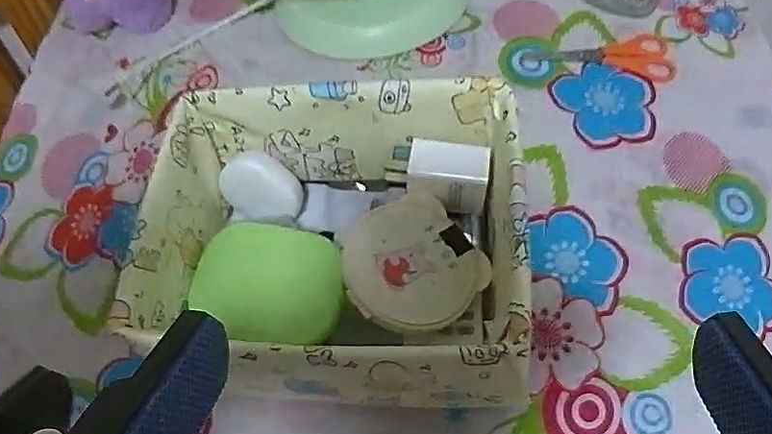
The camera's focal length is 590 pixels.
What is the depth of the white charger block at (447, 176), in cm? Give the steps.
Real size ≈ 3.6 cm
Edge pixels: (443, 204), (452, 142)
Size in the image = √((452 − 443)² + (204 − 142)²) = 63 px
Depth = focal length × real size ÷ size in the image = 590 × 3.6 ÷ 63 = 33.7 cm
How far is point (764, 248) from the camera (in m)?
0.37
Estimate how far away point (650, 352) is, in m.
0.33
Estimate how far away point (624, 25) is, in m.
0.50
